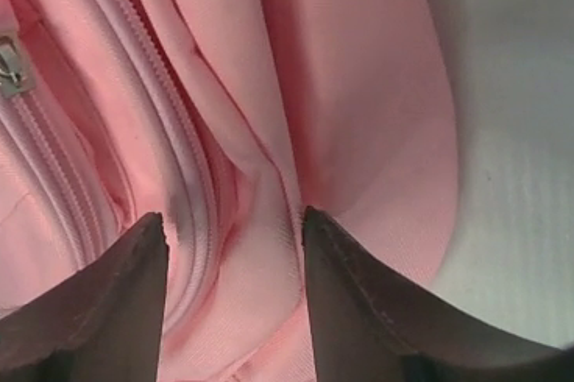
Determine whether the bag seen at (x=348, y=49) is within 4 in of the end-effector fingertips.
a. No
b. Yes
b
